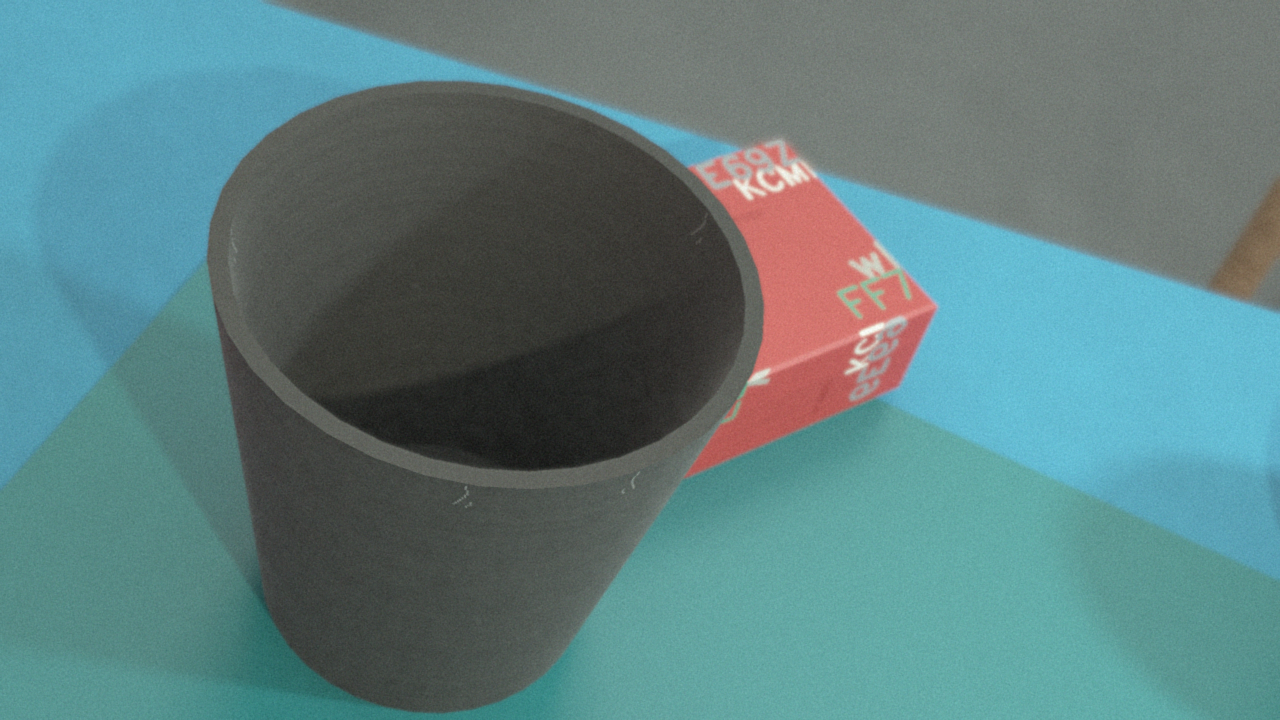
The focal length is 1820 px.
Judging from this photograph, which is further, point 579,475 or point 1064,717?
point 1064,717

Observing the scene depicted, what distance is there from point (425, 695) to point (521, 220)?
8.1cm

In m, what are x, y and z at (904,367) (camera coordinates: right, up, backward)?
(0.055, -0.002, -0.377)

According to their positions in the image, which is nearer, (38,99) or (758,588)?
(758,588)

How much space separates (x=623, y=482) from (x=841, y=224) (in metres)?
0.138

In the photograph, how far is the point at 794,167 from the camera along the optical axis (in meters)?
0.382

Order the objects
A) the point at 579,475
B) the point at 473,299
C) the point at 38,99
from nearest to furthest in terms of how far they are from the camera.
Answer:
1. the point at 579,475
2. the point at 473,299
3. the point at 38,99

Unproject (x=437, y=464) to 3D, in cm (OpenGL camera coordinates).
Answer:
(-2.7, -1.4, -24.3)

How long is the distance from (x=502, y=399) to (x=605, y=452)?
0.082ft

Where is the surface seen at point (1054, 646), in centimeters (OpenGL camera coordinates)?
(7.9, -5.4, -34.7)

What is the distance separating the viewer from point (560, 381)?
325mm

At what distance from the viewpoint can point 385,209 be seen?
303 millimetres

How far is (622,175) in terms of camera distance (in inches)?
11.75

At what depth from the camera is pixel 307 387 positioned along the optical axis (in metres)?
0.314

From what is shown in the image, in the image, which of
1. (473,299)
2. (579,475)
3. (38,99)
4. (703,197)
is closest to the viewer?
(579,475)

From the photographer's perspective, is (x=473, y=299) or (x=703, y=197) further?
(x=473, y=299)

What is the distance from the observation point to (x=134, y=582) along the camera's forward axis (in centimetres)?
31.3

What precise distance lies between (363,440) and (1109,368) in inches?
8.37

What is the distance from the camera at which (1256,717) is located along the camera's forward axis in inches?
13.62

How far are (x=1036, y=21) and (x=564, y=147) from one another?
5.393 feet

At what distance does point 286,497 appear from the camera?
0.875ft

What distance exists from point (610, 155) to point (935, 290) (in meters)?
0.132

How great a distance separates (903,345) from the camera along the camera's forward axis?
0.368 meters
